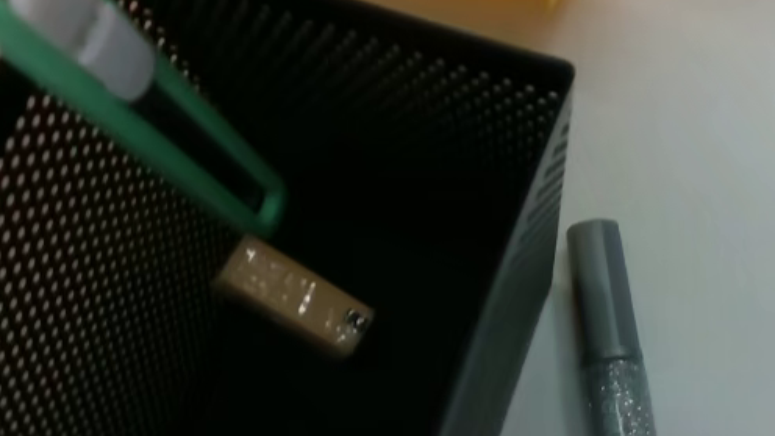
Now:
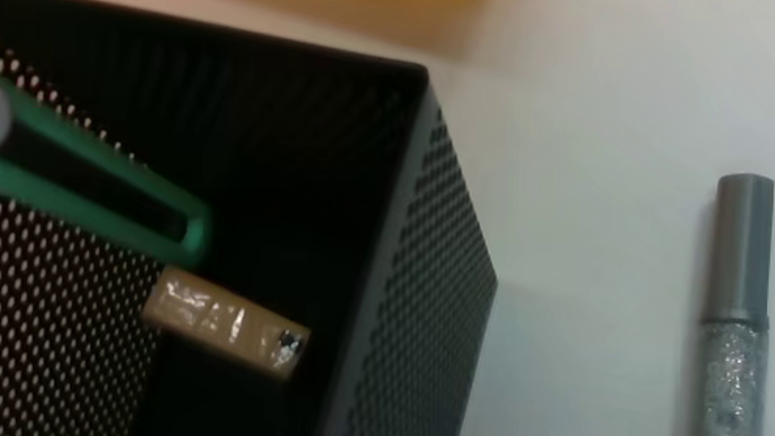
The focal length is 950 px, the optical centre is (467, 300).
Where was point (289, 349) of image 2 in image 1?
[354, 326]
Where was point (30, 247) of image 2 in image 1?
[122, 202]
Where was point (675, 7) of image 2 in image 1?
[744, 41]
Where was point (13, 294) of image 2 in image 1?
[102, 245]
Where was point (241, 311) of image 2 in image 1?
[312, 286]
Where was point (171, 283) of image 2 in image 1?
[250, 250]
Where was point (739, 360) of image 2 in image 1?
moved
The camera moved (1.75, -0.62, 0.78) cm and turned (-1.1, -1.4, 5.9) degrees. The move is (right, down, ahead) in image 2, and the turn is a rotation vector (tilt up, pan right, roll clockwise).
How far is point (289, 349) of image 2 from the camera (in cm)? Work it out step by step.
Same point in image 1: (354, 326)
Lens distortion: small
With the camera's turn undone = (354, 326) rotated by (1.1, 1.4, -5.9) degrees = (380, 318)
Shift in x = 380 − 289 = 91 px
Pixels from centre = 380 − 467 = -87 px
Depth = (focal length × move right − pixels from centre × move ahead) / shift = (950 × 1.75 − (-87) × 0.78) / 91 = (1662.5 − (-67.86)) / 91 = 1730.36 / 91 = 19.0 cm
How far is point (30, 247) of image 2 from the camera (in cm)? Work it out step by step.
Same point in image 1: (122, 202)
Lens distortion: small
With the camera's turn undone = (122, 202) rotated by (1.1, 1.4, -5.9) degrees = (138, 219)
Shift in x = 138 − 30 = 108 px
Pixels from centre = 138 − 467 = -329 px
Depth = (focal length × move right − pixels from centre × move ahead) / shift = (950 × 1.75 − (-329) × 0.78) / 108 = (1662.5 − (-256.62)) / 108 = 1919.12 / 108 = 17.8 cm
